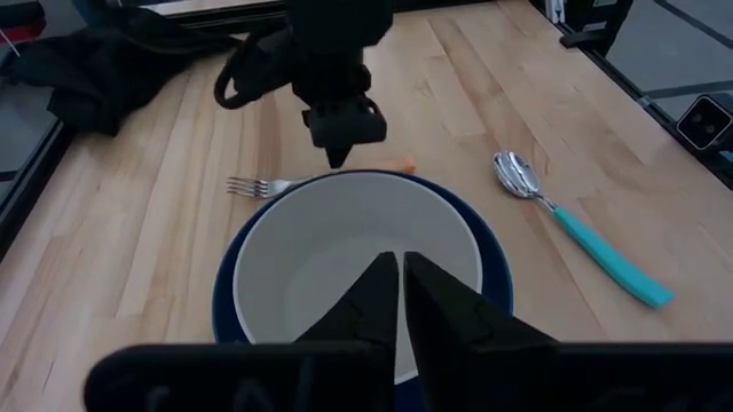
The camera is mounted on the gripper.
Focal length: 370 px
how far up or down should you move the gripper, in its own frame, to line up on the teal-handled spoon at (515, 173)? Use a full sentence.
The TCP, moving up or down in the tool frame to center on the teal-handled spoon at (515, 173), needs to go 1.4 in down.
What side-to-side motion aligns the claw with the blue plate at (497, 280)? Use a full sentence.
Laterally, the blue plate lies away from the gripper tips by 2.8 in right.
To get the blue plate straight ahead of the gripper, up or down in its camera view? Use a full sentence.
As shown by the wrist cam, the gripper reaches the blue plate in aim by moving down.
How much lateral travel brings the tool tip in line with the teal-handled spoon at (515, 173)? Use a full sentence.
The left/right displacement of the teal-handled spoon relative to the tool tip is 5.3 in right.
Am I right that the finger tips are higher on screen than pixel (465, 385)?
Yes.
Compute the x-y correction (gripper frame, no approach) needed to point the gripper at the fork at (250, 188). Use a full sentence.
To center the fork at (250, 188) on the tool axis, the gripper moves 5.3 in left and 2.2 in down.
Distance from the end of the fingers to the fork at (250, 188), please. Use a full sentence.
Measured at the fingertips, my distance to the fork at (250, 188) is 12.2 in.
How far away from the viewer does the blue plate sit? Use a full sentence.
The image puts the blue plate at a depth of 9.2 in.
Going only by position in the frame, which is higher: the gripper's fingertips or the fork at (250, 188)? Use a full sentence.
The fork at (250, 188) is higher in the frame.
